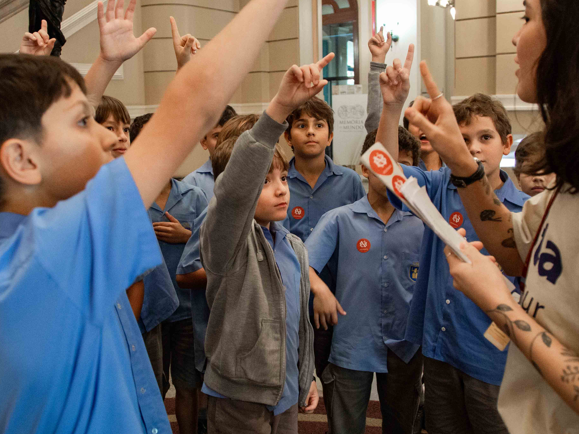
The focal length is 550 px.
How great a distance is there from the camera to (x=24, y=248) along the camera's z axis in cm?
75

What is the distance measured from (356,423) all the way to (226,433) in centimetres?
72

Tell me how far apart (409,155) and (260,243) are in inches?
59.3

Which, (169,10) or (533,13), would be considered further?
(169,10)

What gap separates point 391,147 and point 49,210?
1545 millimetres

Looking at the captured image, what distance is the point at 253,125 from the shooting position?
1871mm

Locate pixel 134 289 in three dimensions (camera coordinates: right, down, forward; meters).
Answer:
(-0.63, 0.29, 2.23)

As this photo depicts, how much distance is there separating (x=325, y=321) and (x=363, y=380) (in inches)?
15.3

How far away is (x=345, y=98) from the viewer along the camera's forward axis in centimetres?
1004

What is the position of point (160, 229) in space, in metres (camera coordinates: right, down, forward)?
(-0.60, 0.06, 2.55)

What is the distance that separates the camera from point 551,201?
3.61ft

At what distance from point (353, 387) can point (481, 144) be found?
111 centimetres

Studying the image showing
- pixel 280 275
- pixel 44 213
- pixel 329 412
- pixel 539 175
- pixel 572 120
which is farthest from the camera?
pixel 329 412

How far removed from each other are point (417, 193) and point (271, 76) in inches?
266

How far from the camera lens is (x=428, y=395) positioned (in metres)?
2.11

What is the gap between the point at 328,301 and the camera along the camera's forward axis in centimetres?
209

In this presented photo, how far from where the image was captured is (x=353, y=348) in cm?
229

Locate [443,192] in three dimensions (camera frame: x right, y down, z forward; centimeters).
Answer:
(59, -9, 214)

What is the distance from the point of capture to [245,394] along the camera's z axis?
174 centimetres

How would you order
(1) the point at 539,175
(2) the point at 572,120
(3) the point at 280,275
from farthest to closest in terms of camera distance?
1. (3) the point at 280,275
2. (1) the point at 539,175
3. (2) the point at 572,120

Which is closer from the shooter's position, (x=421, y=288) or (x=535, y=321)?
(x=535, y=321)

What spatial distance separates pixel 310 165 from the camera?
303 cm

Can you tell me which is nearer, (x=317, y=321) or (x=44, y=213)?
(x=44, y=213)
